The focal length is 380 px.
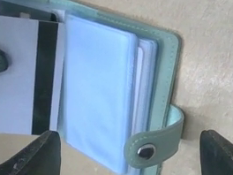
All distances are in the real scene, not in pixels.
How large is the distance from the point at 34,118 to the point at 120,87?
0.078 metres

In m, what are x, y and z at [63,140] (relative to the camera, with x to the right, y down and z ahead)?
(-0.041, 0.042, 0.302)

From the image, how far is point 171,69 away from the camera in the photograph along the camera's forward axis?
209mm

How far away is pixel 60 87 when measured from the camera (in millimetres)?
264

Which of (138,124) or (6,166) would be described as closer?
(6,166)

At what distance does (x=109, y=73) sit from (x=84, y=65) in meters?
0.022

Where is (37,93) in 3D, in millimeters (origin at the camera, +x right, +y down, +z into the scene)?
(-53, 4, 263)

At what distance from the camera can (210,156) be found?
12.7 centimetres

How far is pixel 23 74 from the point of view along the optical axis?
0.844 feet

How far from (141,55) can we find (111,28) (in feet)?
0.081

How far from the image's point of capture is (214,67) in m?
0.195

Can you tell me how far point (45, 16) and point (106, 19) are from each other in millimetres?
48

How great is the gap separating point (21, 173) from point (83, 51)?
14.7cm

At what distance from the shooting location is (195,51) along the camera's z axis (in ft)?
0.659

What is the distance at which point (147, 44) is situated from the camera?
0.205 metres

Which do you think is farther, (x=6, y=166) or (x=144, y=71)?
(x=144, y=71)

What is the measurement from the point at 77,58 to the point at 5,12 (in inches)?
2.73

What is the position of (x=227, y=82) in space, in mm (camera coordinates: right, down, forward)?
(56, -2, 193)

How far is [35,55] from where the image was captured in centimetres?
25.4

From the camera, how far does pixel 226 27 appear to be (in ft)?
0.609
